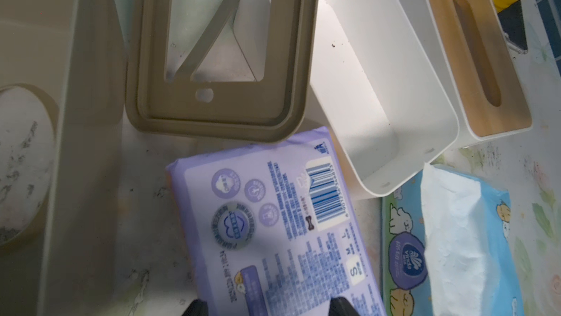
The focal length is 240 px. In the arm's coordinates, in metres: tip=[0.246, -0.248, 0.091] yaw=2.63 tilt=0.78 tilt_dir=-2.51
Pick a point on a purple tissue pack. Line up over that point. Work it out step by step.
Purple tissue pack: at (279, 218)
Where the gripper would land: (259, 295)
Gap right in the picture ≈ 0.010 m
Gap up in the picture ≈ 0.031 m
Picture right, in the arm's axes = (cos(yaw), sin(yaw)) = (cos(2.63), sin(2.63)) = (-0.872, 0.490)
Picture up, in the arm's axes = (-sin(yaw), cos(yaw)) = (-0.490, -0.872)
Move = gap right × picture right + gap up × picture up = 0.010 × (-0.872, 0.490) + 0.031 × (-0.490, -0.872) = (-0.024, -0.022) m
Goal = tip + move = (0.246, -0.248) + (-0.024, -0.022) = (0.222, -0.270) m
Length of the move = √((-0.024)² + (-0.022)²) = 0.033 m
Lined up before the move (within 0.02 m)? 0.033 ≥ 0.02, so no
